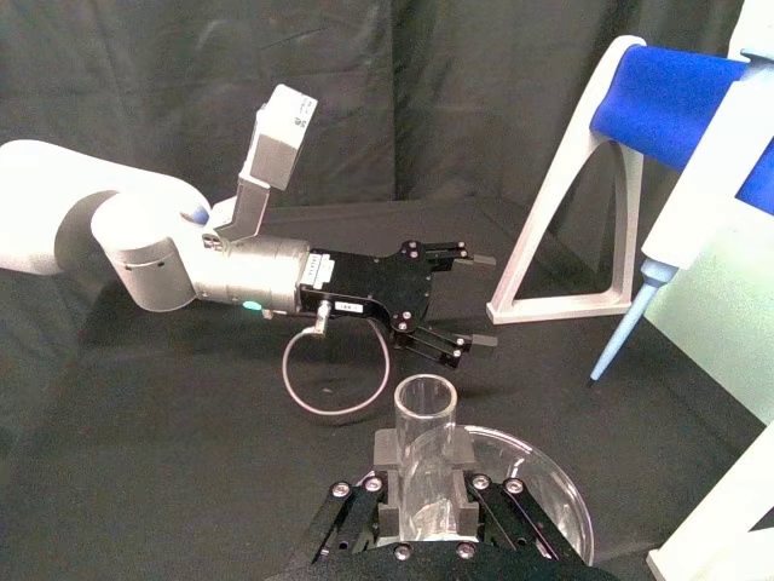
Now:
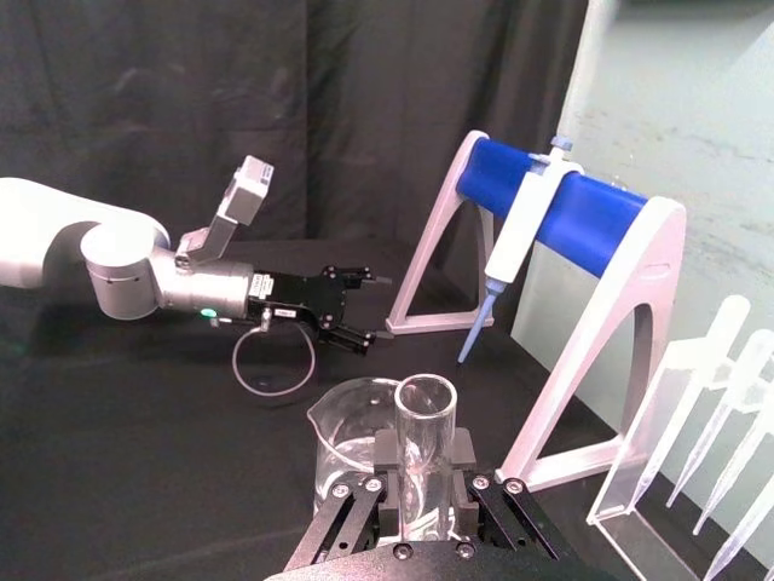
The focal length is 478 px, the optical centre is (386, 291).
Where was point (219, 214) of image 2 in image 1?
[243, 176]
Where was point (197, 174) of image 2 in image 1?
hidden
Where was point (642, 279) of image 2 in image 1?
out of view
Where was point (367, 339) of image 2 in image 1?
[458, 346]
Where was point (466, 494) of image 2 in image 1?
on the gripper
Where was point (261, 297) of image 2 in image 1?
[317, 286]
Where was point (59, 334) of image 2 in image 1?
[112, 319]
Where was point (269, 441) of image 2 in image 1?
[327, 474]
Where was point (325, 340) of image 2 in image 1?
[402, 345]
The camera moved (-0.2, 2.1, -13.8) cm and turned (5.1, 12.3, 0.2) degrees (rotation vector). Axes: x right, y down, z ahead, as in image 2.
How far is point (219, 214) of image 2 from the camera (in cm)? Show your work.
In image 1: (243, 176)
Lens distortion: small
Corrected for the turn = (243, 176) rotated by (-5.1, -12.3, -0.2) degrees = (125, 212)
Disparity in x = 125 - 219 = -94 px
Pixels from centre = 125 - 386 = -261 px
Depth = (focal length * move right - pixels from centre * move ahead) / disparity = (478 * (-0.2) - (-261) * (-13.8)) / (-94) = (-95.6 - 3601.8) / (-94) = -3697.4 / (-94) = 39.3 cm
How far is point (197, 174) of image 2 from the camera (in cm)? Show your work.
In image 1: hidden, so can't triangulate
Depth: about 80.9 cm
